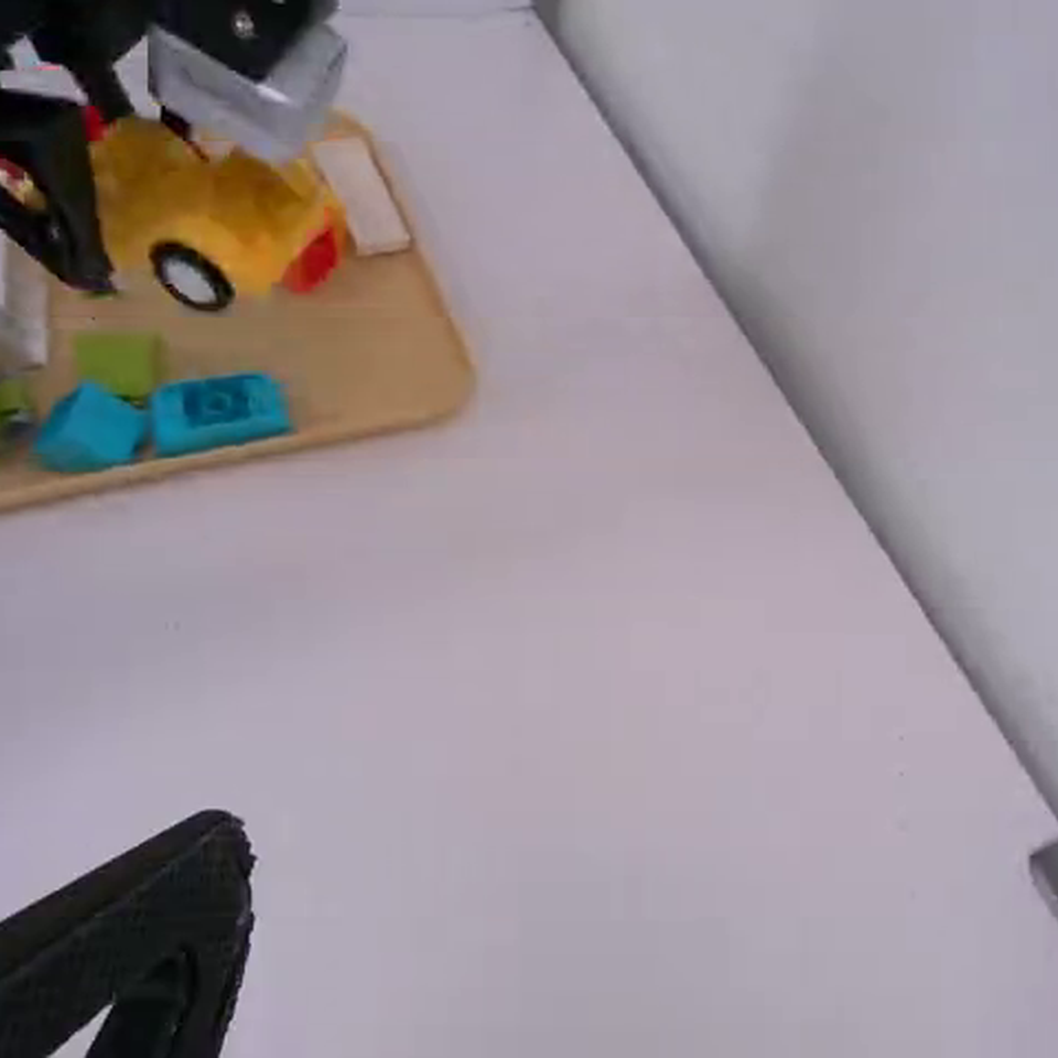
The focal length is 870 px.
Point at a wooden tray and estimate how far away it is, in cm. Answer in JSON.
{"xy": [366, 353], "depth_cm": 47.7}
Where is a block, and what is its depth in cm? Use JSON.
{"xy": [93, 430], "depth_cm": 38.7}
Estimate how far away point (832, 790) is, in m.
0.402
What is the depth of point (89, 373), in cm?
40.6
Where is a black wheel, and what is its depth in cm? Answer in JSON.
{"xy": [186, 274], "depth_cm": 31.0}
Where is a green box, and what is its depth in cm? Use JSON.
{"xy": [113, 358], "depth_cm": 41.1}
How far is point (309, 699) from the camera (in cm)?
37.1
